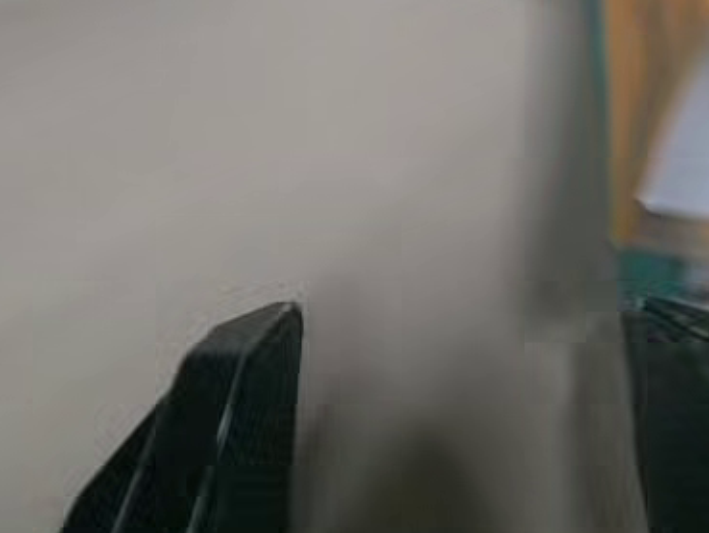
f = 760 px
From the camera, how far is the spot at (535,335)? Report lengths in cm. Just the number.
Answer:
11.8
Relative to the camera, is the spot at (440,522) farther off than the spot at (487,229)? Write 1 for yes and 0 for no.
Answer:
0
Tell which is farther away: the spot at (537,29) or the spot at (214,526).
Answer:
spot at (537,29)
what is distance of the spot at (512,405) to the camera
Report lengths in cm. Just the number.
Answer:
10.9
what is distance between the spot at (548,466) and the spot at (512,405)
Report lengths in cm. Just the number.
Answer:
1.0
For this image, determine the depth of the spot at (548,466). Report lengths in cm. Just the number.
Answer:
10.3
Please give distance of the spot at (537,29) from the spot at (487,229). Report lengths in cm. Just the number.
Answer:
7.7
